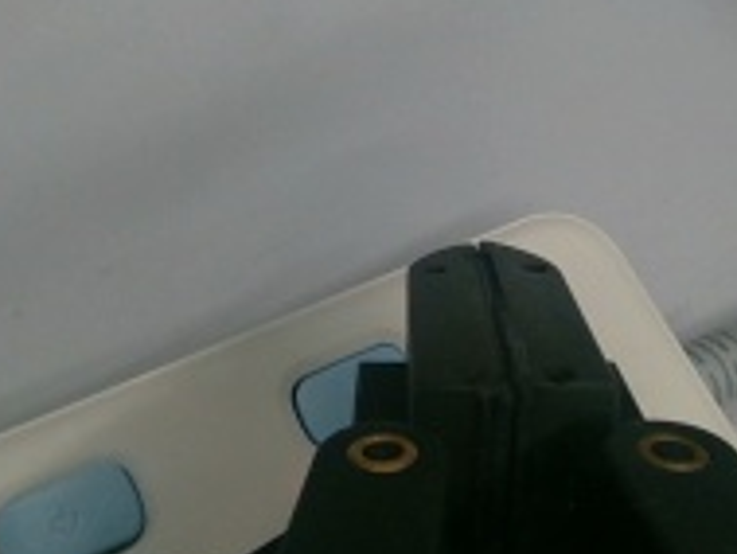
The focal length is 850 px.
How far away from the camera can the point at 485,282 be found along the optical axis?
0.348 ft

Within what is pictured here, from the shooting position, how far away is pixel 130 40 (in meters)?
0.178

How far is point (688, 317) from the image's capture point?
166 mm

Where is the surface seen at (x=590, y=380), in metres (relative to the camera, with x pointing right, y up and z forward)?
(0.021, -0.010, 0.081)

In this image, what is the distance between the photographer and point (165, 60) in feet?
0.580

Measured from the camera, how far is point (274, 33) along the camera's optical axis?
18.2 cm

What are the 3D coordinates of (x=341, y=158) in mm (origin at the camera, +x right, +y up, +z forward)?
(-5, 24, 172)

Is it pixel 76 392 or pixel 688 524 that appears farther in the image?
pixel 76 392

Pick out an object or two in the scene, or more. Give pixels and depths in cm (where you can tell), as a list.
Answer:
- power strip [200, 403]: 12.1 cm
- blue switch [341, 388]

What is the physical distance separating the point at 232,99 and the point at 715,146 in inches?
4.15

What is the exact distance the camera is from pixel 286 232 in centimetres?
16.5

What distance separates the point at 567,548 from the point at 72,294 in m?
0.107

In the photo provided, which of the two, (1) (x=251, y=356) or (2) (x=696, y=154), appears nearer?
(1) (x=251, y=356)

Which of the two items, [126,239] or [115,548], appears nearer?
[115,548]

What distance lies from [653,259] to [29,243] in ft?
0.400

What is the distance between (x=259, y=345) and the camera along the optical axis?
12.5 centimetres

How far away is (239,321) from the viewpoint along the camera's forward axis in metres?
0.157

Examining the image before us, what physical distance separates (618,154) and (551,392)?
113mm
